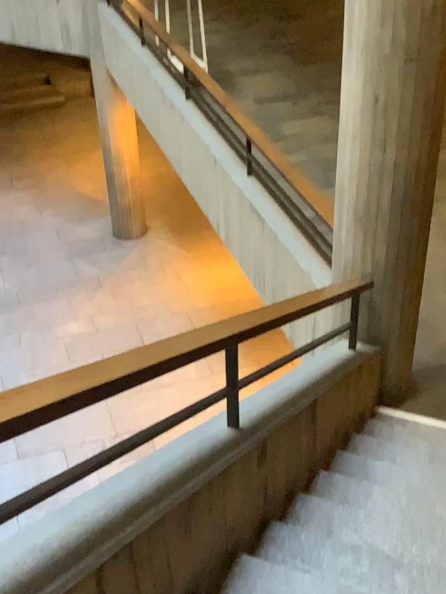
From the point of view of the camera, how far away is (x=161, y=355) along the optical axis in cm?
237

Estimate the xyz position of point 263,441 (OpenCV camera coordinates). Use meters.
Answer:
(0.15, 0.53, 3.18)

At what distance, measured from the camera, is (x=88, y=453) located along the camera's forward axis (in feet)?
6.89

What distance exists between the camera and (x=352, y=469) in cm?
413

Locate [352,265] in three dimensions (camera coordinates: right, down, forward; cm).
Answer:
(71, -17, 479)

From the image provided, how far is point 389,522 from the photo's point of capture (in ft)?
11.6

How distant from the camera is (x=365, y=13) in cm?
417

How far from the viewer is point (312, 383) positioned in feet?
12.7

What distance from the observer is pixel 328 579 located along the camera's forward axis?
2.94 meters

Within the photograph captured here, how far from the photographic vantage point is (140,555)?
2291 millimetres

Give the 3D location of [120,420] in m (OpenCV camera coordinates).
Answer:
(-0.27, 0.32, 2.23)

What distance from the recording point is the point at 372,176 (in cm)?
461
